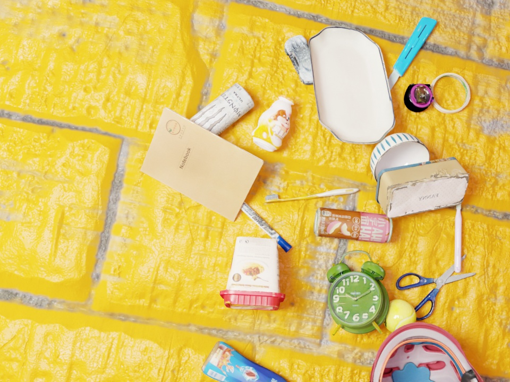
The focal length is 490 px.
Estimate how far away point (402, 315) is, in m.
0.907
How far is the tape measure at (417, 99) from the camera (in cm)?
100.3
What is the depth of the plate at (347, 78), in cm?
96.4
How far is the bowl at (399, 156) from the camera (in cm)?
96.1
